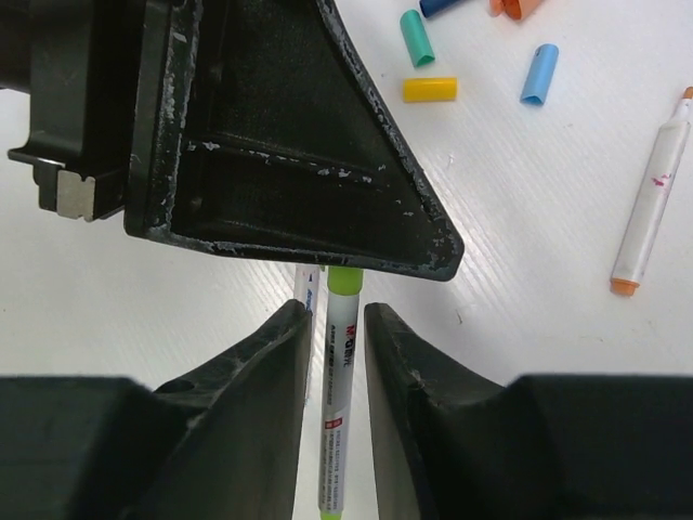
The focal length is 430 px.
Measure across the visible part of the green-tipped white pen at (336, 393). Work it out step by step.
Actual span ≈ 1.0 cm
Edge pixels: (323, 392), (351, 395)
Span in pixels = √((351 - 323)² + (395 - 392)²) = 28 px
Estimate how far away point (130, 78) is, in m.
0.089
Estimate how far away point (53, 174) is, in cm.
8.0
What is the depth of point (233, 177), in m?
0.100
